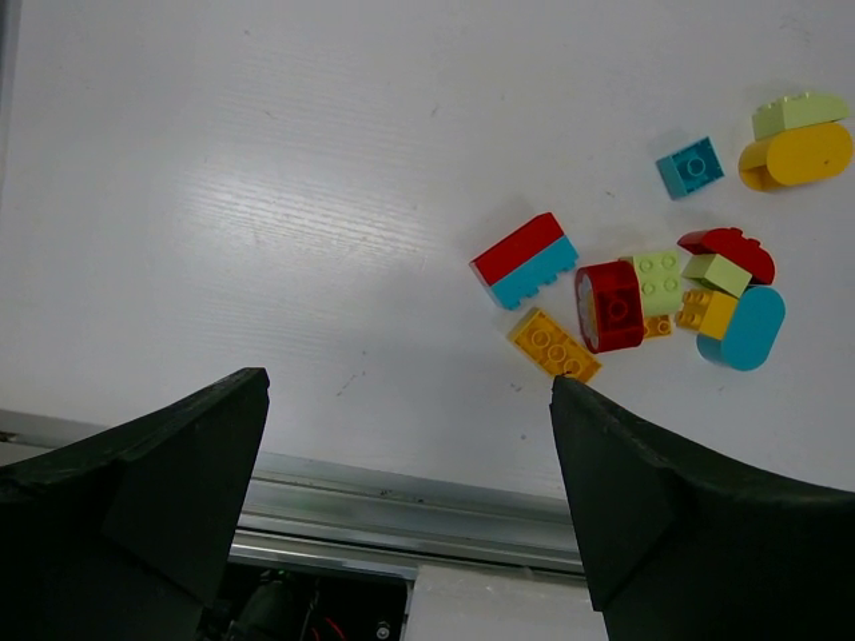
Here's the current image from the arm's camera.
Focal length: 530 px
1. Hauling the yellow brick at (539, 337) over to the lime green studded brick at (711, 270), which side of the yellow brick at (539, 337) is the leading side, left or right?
right
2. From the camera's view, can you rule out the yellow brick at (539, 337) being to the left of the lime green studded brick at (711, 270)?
no
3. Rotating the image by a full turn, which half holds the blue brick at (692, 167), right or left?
right
